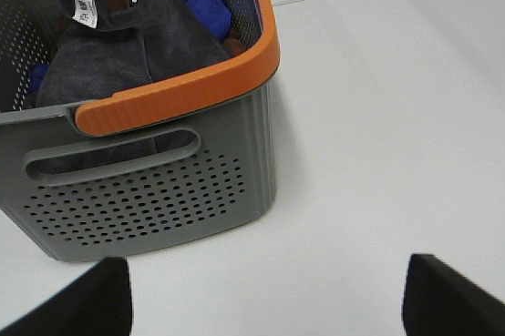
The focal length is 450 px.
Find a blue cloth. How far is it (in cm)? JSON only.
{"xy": [209, 4], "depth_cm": 54.5}
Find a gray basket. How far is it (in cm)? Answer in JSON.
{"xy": [159, 199], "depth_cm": 36.8}
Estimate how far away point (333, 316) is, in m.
0.37
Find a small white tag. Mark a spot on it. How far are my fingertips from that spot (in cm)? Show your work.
Where the fingertips would meet: at (266, 287), depth ≈ 12.1 cm
Small white tag: at (85, 9), depth ≈ 48.2 cm
Forward = object depth - fingertip depth = 48.2 - 12.1 = 36.1 cm
Right of the fingertips ≈ -19.2 cm
Down from the fingertips ≈ -20.2 cm
Straight-line distance = √(forward² + right² + down²) = √(36.1² + (-19.2)² + (-20.2)²) = 45.6 cm
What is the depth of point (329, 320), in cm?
37.0
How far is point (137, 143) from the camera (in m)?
0.33
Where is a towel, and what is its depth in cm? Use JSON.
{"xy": [121, 56], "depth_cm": 48.6}
